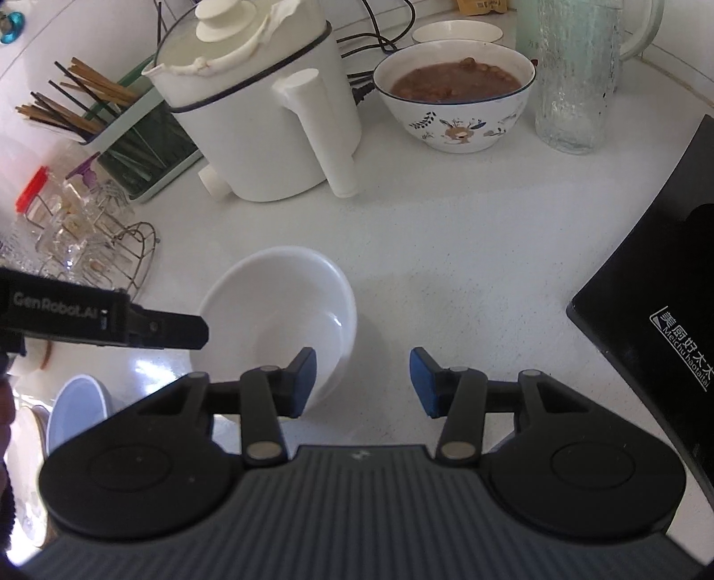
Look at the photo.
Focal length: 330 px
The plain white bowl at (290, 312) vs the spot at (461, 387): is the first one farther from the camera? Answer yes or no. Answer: Yes.
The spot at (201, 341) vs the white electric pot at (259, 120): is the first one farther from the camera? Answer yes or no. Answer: No.
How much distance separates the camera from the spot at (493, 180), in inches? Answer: 10.6 in.
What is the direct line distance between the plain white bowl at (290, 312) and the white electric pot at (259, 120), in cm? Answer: 15.5 cm.
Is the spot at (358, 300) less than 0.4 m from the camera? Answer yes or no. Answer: Yes.
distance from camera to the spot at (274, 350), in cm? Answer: 23.1 cm.
